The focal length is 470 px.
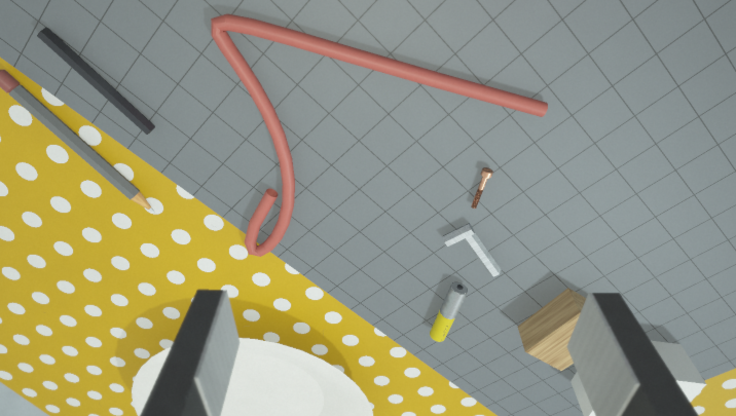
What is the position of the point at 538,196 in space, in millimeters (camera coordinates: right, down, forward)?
(89, -6, 248)

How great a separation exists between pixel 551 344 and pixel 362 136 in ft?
0.555

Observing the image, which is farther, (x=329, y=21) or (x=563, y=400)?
(x=563, y=400)

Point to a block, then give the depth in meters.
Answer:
(552,329), 0.277 meters

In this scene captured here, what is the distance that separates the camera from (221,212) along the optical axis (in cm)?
25.9

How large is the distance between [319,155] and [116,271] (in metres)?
0.158

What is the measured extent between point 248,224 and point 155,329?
122 millimetres

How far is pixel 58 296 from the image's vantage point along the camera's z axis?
304 millimetres

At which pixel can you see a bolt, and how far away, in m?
(485, 176), 0.235 m

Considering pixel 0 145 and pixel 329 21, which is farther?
pixel 0 145

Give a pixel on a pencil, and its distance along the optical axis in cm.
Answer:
(68, 136), 22.8 cm

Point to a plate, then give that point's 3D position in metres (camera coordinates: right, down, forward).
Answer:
[280, 402], at (-0.068, 0.149, 0.356)

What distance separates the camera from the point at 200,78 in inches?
8.49

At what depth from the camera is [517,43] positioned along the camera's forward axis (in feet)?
0.668

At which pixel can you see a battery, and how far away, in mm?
[448,311], 284 mm

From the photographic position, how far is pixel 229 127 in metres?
0.230

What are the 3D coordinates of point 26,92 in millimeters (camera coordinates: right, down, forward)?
(-165, -55, 218)

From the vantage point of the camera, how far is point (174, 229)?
0.268 m

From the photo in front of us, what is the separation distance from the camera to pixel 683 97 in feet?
0.707

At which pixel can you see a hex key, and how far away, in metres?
(474, 246), 0.260 metres

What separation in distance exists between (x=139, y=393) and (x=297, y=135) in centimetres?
23.3

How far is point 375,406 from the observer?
1.185ft
